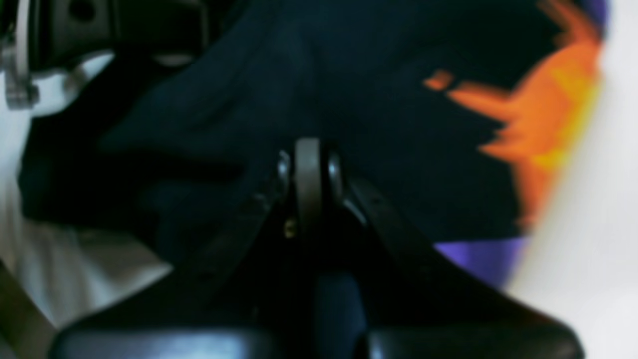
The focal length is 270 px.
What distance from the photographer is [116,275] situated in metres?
0.14

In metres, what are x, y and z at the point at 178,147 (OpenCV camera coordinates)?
(-0.072, -0.016, 0.139)

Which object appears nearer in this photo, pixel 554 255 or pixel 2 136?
pixel 554 255

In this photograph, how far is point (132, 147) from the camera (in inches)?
5.49

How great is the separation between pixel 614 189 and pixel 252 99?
0.562 feet

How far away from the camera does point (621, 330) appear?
10.5 cm

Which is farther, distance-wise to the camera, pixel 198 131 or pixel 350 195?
pixel 198 131

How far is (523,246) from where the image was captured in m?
0.12

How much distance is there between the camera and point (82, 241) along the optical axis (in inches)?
5.90

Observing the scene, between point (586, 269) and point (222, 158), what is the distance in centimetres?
16.9

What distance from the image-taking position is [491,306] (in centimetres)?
4.8

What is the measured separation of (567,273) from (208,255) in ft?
0.46

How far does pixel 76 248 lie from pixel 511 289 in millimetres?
221

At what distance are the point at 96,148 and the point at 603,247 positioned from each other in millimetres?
241

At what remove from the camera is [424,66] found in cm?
14.0

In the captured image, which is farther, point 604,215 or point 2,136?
point 2,136

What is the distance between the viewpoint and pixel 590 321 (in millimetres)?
107

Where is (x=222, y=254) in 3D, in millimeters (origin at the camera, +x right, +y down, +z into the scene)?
(-22, 17, 62)

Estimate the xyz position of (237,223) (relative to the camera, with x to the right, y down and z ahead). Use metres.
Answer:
(-0.022, 0.012, 0.074)

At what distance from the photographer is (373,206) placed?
3.11 inches

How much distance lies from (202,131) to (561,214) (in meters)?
0.17
